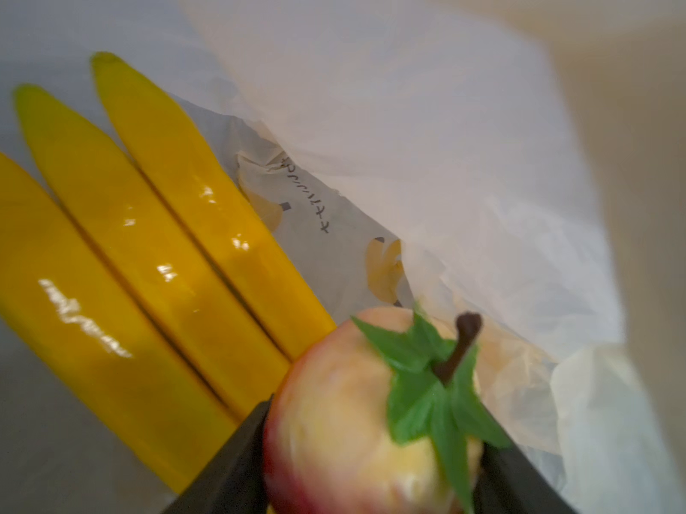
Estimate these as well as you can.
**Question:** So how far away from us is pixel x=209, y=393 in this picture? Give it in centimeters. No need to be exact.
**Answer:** 13

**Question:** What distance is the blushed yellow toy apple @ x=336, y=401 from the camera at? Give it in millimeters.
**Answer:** 71

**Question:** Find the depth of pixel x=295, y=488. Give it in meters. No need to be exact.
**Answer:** 0.07

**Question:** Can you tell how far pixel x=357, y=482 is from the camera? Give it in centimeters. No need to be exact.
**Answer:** 6

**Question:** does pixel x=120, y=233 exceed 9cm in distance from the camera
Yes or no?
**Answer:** Yes.

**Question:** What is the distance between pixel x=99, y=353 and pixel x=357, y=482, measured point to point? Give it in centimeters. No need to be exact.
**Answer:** 12

